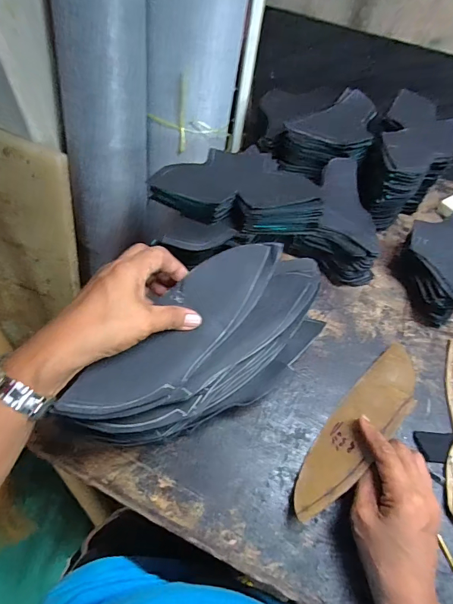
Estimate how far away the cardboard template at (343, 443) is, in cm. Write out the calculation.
Opposite edges: (410, 359), (294, 512)
Real span ≈ 19.1 cm
Apparent span = sqrt((410 - 294)^2 + (512 - 359)^2) = 192 px
Focal length ≈ 380 px
Depth = focal length * real span / apparent span = 380 * 19.1 / 192 = 37.8 cm
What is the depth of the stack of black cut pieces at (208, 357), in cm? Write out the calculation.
Opposite edges: (114, 443), (309, 258)
Real span ≈ 25.4 cm
Apparent span = sqrt((309 - 114)^2 + (443 - 258)^2) = 269 px
Depth = focal length * real span / apparent span = 380 * 25.4 / 269 = 35.9 cm
